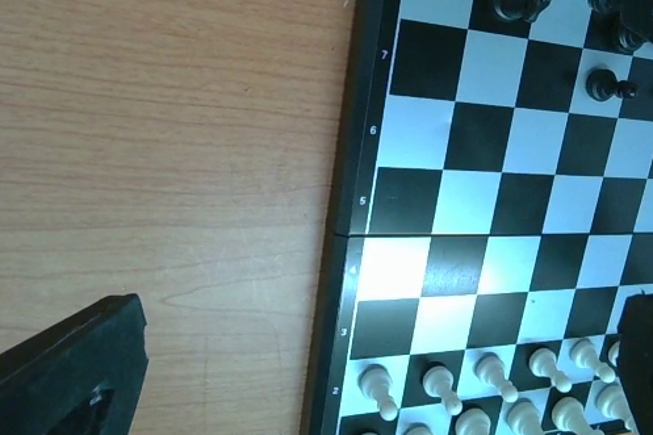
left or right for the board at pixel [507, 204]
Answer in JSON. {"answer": "right"}
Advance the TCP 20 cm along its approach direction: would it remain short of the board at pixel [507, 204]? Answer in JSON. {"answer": false}
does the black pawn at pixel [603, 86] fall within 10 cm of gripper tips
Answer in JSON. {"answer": false}
